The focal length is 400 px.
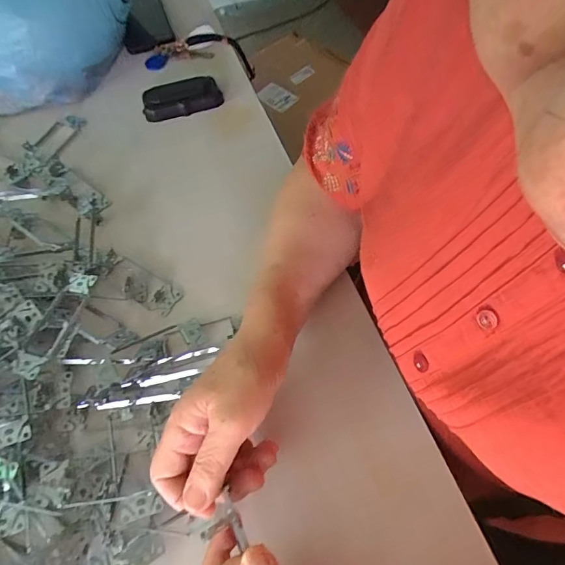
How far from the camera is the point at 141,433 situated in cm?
36.5

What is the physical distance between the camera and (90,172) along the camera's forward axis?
1.735ft

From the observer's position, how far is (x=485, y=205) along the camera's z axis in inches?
9.04

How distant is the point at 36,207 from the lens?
19.02 inches

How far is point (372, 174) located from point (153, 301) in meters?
0.253

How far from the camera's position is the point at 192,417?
290 mm

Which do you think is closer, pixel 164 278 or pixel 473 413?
pixel 473 413

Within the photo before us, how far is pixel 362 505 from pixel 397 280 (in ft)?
0.632

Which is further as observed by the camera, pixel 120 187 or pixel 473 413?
pixel 120 187

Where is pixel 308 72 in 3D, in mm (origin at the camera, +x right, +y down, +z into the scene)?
(73, -598, 1153)

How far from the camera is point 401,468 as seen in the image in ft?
1.124

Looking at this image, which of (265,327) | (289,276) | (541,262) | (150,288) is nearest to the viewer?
(541,262)

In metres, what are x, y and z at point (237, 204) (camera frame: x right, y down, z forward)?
(-0.075, -0.132, 0.682)

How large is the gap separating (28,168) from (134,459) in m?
0.392

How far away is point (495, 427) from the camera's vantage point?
0.246m

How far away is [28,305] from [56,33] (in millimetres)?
477

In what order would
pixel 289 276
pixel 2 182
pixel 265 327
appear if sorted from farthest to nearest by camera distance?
1. pixel 2 182
2. pixel 289 276
3. pixel 265 327

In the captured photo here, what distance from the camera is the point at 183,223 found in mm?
666

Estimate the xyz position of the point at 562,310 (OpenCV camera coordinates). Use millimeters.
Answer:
(152, 15, 219)

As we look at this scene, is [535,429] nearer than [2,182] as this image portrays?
Yes

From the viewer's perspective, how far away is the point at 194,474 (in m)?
0.278

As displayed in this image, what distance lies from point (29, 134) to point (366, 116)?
1.779 feet

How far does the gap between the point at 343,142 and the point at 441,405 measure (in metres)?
0.226
